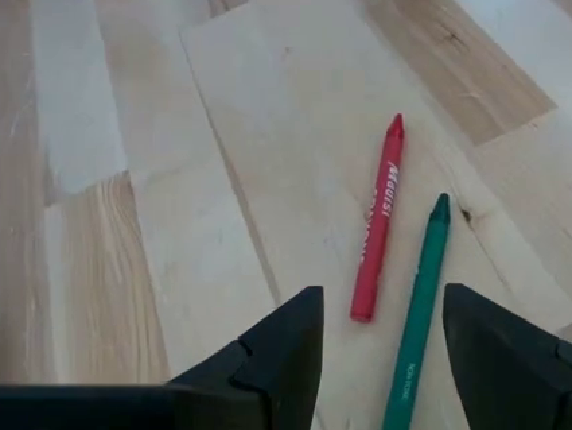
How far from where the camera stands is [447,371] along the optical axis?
0.426 feet

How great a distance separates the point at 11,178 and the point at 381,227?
0.635 ft

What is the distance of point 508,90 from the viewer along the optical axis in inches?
6.85

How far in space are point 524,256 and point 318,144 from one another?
95 mm

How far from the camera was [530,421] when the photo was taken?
0.196ft

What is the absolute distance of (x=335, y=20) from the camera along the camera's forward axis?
0.750 feet

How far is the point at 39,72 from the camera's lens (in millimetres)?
284

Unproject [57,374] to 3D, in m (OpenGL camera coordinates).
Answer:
(-0.086, -0.060, -0.174)

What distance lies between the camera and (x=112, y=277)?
0.622 ft

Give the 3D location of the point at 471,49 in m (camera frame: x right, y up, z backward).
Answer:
(0.085, 0.076, -0.191)

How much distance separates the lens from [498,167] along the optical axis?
0.519 feet

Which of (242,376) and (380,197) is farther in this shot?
(380,197)

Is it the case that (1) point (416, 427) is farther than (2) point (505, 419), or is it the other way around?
(1) point (416, 427)

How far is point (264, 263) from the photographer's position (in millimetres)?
170

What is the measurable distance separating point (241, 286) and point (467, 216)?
8.8 centimetres

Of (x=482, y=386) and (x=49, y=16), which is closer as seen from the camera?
(x=482, y=386)

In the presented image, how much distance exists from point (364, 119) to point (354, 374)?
108 mm

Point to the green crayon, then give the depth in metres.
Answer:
(417, 322), 0.136 metres
